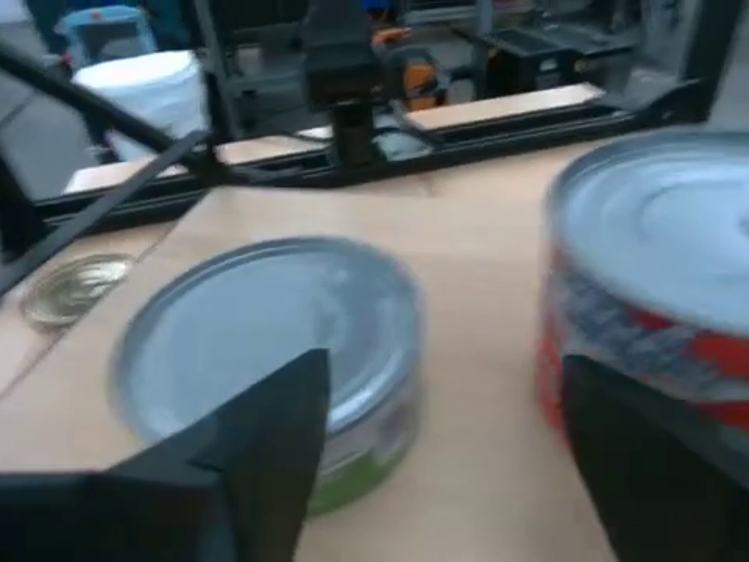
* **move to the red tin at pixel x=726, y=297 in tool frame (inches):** right: 2.0 / up: 0.8 / back: 0.3
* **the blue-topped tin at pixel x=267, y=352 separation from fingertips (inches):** 2.0
